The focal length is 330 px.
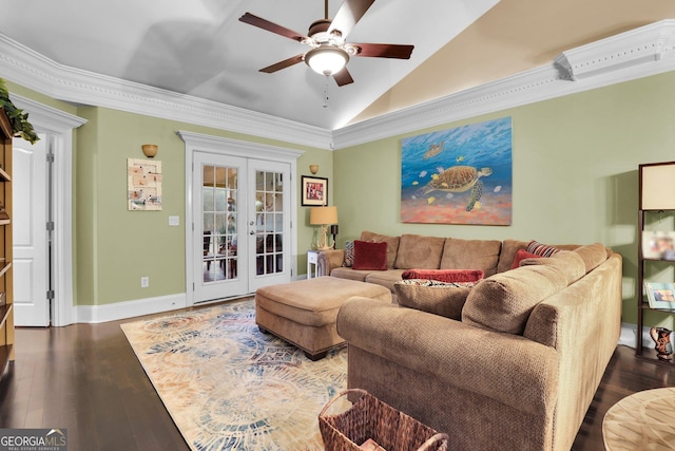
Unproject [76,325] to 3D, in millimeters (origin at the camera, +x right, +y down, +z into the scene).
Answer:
(-2815, 1081, 3559)

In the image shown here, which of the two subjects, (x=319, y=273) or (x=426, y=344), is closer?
(x=426, y=344)

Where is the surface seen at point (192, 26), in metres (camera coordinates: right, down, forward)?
(-1.39, -1.90, 3.16)

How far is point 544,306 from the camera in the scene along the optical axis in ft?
4.12

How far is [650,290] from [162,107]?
5321 mm

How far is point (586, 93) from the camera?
10.6 feet

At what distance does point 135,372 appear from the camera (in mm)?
2484

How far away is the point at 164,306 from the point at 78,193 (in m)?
1.61

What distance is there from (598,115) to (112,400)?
15.1 feet

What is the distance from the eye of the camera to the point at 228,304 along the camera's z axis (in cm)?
434

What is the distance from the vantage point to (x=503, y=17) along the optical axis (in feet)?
11.3

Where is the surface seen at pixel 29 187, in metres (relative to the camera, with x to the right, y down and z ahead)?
(-3.19, -0.39, 3.41)

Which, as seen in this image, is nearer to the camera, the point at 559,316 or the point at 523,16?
the point at 559,316

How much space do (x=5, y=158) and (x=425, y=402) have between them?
131 inches

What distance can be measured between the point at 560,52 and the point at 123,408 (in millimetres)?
4746

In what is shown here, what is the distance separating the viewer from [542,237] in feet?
11.6

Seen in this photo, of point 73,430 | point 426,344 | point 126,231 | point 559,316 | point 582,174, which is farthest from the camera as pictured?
point 126,231

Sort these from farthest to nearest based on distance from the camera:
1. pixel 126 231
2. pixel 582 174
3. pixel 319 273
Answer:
1. pixel 319 273
2. pixel 126 231
3. pixel 582 174

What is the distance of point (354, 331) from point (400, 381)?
1.11 feet

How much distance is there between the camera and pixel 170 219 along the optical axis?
4188 mm

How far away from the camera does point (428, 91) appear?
14.4ft

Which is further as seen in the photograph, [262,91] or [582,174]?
[262,91]

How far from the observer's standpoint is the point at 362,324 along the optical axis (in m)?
1.77
